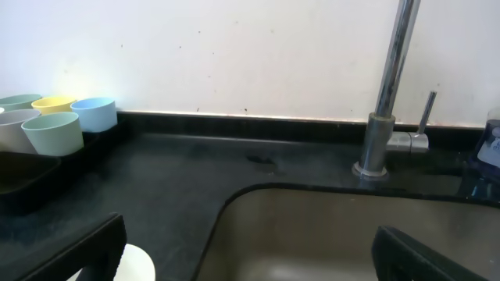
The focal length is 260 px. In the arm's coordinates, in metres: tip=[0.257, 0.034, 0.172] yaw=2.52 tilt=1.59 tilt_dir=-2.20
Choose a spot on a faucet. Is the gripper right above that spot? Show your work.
Faucet: at (384, 140)
Going straight down, the gripper lands: below the picture
Error right in the picture ≈ 0.196 m
Error up in the picture ≈ 0.276 m
Picture right, in the arm's axes = (cos(yaw), sin(yaw)) = (cos(2.52), sin(2.52)) = (-0.813, 0.582)
Picture up, in the arm's axes = (-sin(yaw), cos(yaw)) = (-0.582, -0.813)
Move = error right × picture right + error up × picture up = 0.196 × (-0.813, 0.582) + 0.276 × (-0.582, -0.813) = (-0.320, -0.110) m
Goal = tip + move = (0.257, 0.034) + (-0.320, -0.110) = (-0.063, -0.076) m
Distance to move = √((-0.320)² + (-0.110)²) = 0.338 m
Lined up (within 0.02 m)? 0.338 ≥ 0.02, so no
